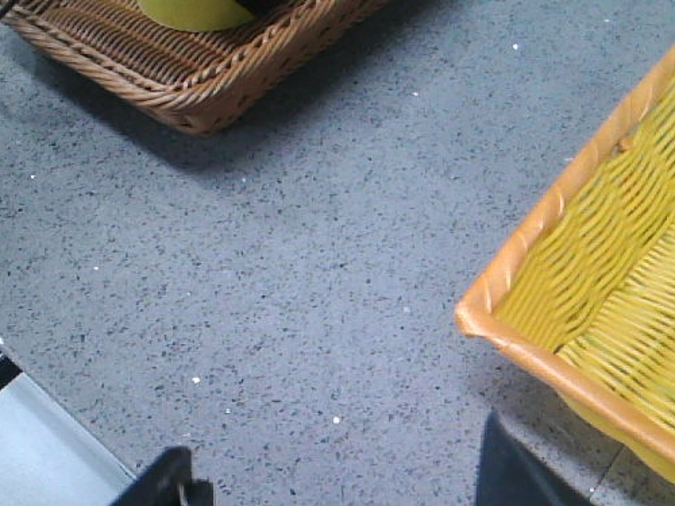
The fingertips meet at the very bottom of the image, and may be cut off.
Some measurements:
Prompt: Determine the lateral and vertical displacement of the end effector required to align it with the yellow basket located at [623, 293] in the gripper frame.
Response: 0.142 metres to the right / 0.038 metres down.

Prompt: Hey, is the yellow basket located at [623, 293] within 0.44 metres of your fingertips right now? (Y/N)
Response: Y.

